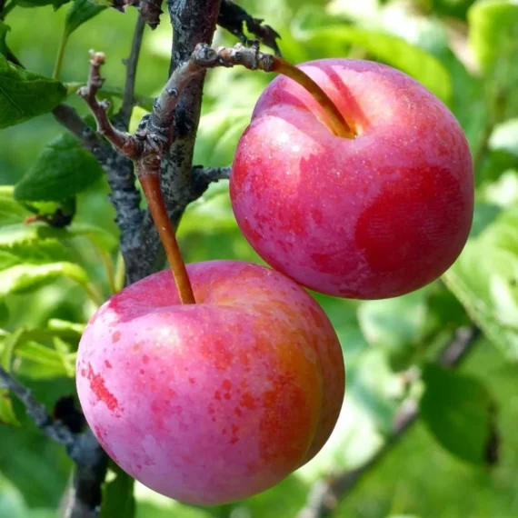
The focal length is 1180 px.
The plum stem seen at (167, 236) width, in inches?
0.1 inches
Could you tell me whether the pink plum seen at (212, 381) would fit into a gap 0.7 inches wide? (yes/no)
no
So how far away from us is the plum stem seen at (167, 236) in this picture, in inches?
7.8 inches
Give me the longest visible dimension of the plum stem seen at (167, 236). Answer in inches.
0.9 inches
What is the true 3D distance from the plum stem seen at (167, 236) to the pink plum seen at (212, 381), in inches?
1.1 inches
